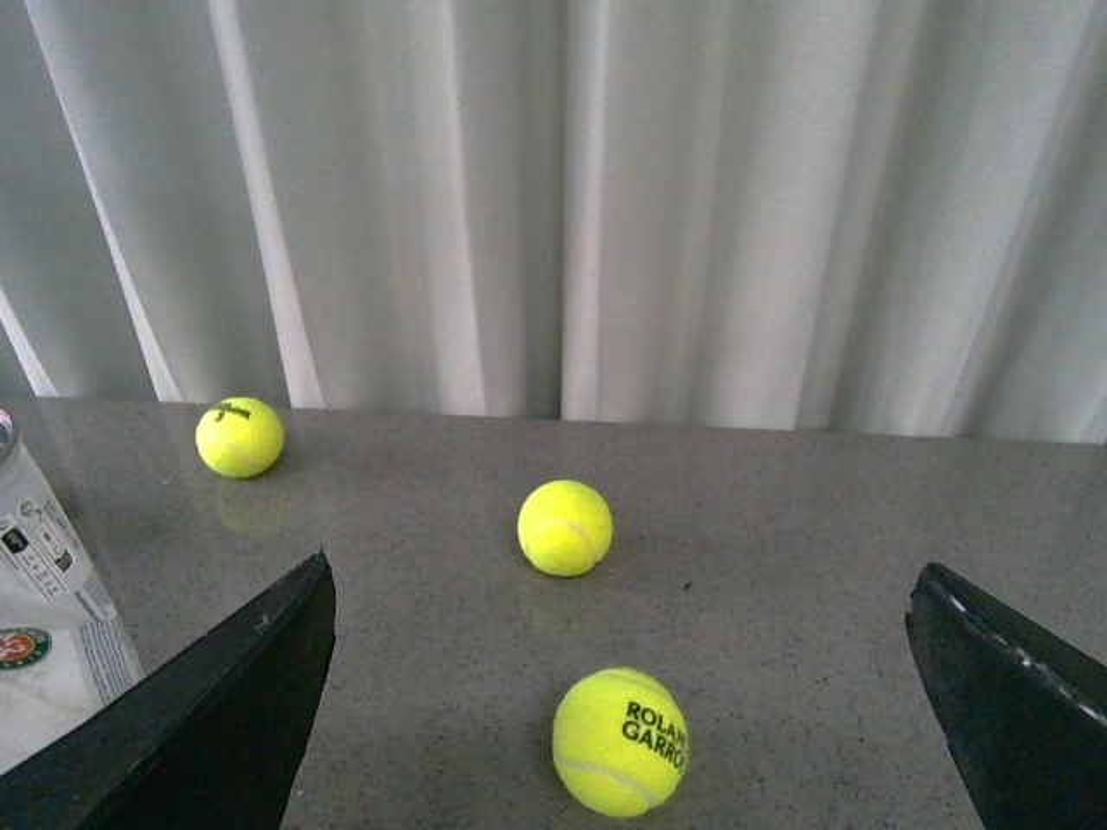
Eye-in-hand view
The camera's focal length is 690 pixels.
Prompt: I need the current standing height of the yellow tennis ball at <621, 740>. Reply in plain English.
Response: In this pose, the height of the yellow tennis ball at <621, 740> is 72 mm.

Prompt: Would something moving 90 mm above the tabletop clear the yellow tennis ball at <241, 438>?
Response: Yes

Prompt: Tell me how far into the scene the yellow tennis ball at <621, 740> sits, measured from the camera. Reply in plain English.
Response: The yellow tennis ball at <621, 740> lies at roughly 312 mm from the camera.

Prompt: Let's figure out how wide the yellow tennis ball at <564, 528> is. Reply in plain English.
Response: The physical width of the yellow tennis ball at <564, 528> comes out to 66 mm.

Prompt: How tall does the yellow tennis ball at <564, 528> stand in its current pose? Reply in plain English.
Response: In this pose, the height of the yellow tennis ball at <564, 528> is 62 mm.

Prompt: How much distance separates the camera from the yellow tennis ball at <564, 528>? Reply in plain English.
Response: Relative to the camera, the yellow tennis ball at <564, 528> sits at a depth of 470 mm.

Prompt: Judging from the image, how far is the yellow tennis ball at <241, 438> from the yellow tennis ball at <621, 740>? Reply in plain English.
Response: Going straight from the yellow tennis ball at <241, 438> to the yellow tennis ball at <621, 740> covers 411 mm.

